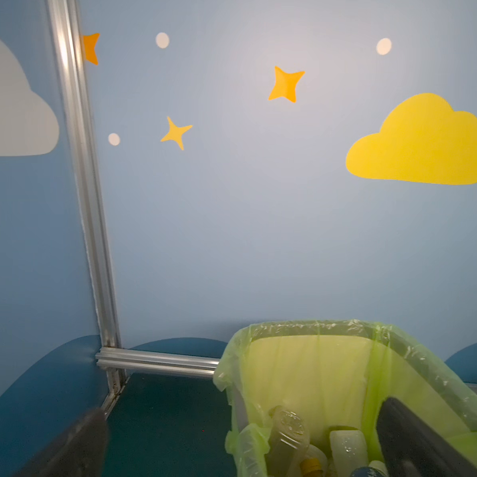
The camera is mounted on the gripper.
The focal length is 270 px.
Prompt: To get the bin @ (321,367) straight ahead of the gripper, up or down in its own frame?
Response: down

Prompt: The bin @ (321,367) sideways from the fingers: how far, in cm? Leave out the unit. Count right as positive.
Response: +12.9

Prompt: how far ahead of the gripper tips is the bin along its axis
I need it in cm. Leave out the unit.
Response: 22.8

